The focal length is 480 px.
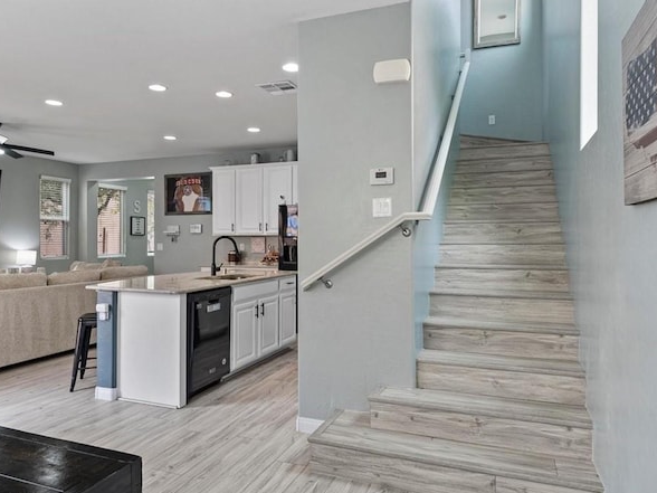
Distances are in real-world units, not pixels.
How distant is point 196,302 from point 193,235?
4.29 meters

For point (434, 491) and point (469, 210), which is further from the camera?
point (469, 210)

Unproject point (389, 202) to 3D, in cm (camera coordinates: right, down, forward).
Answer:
(36, -26, 283)

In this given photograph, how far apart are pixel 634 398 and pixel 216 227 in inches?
248

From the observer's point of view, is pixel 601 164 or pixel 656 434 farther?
pixel 601 164

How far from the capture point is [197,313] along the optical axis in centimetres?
368

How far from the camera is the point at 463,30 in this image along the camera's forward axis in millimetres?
6537

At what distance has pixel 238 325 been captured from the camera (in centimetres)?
427

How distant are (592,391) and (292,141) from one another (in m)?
5.26

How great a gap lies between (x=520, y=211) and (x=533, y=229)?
36 cm

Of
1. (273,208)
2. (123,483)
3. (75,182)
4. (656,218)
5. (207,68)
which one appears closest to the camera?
(123,483)

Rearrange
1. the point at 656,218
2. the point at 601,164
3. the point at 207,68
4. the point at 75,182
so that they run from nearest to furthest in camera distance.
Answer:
1. the point at 656,218
2. the point at 601,164
3. the point at 207,68
4. the point at 75,182

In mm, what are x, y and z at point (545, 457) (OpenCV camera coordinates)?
(1045, 1015, 2305)

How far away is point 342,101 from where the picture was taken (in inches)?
116

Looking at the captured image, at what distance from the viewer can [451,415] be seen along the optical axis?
2515mm

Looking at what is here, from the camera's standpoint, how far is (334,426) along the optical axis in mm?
2676

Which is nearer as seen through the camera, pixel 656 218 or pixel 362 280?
pixel 656 218

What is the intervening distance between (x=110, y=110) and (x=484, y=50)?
15.6 feet

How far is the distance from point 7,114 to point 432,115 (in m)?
4.58

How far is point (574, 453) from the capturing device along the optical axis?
230cm

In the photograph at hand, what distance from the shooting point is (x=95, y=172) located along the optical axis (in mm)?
8437

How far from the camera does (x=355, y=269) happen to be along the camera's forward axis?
2.89 meters

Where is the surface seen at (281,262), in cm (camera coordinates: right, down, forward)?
(-61, 20, 619)
